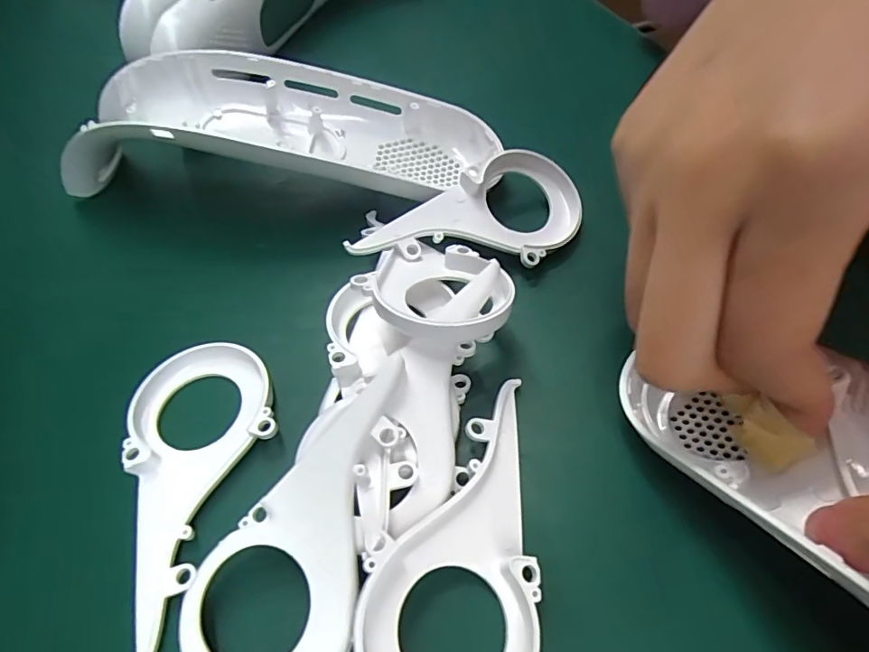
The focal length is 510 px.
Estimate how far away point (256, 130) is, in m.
0.199
